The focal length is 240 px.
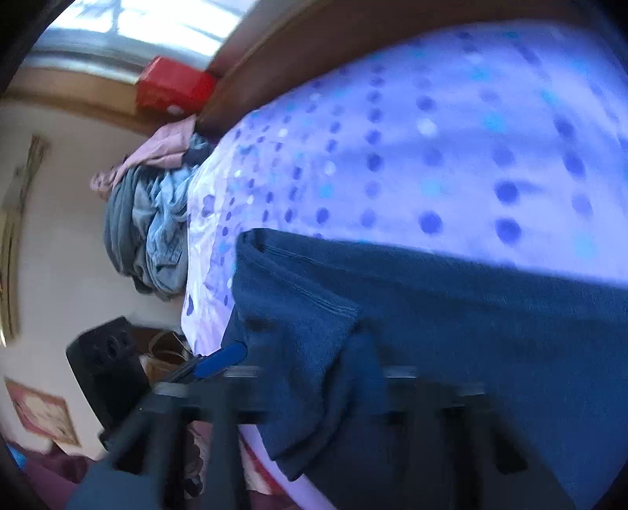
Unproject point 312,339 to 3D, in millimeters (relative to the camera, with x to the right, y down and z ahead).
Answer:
(-2, 43, 136)

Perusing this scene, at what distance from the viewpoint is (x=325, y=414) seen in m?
0.12

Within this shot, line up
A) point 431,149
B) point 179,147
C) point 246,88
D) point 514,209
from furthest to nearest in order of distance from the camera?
point 179,147, point 246,88, point 431,149, point 514,209

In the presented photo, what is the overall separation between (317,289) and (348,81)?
0.637ft

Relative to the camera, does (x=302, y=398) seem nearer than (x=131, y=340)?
Yes

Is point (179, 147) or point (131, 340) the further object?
point (179, 147)

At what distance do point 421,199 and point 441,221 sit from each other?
18mm

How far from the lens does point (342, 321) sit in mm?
130

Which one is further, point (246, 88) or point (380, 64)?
point (246, 88)

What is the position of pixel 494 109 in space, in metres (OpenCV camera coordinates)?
(0.098, -0.086, 0.084)

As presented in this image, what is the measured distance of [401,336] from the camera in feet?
0.35

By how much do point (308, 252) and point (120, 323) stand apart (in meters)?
0.20

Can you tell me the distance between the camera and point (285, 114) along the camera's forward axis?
24.7 cm

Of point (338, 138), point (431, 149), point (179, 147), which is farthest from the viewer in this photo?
point (179, 147)

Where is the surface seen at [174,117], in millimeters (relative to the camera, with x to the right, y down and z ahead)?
(-360, -375, 449)

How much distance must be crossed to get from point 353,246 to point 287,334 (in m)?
0.07

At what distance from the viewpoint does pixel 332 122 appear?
0.18m

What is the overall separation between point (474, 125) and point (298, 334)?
161 millimetres

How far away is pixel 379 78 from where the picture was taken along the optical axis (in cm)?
15.0

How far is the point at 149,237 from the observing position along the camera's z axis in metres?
0.40

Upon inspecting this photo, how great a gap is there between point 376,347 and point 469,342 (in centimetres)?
4.7

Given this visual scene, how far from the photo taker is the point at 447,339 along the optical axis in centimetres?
9.3

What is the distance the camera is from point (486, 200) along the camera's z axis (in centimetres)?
9.1
